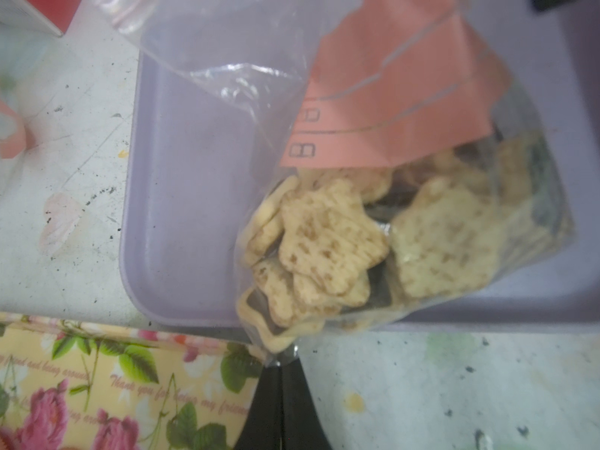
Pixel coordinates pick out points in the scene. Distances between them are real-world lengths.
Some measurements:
| pixel (97,18)–pixel (447,405) distance | 12 inches |
| more remote of pixel (97,18) and pixel (255,170) | Pixel (97,18) |
| Euclidean pixel (499,344)–pixel (141,332) | 6 inches |
| Euclidean pixel (560,433)–pixel (255,170) | 6 inches |
| pixel (447,405) camera distance | 4 inches |
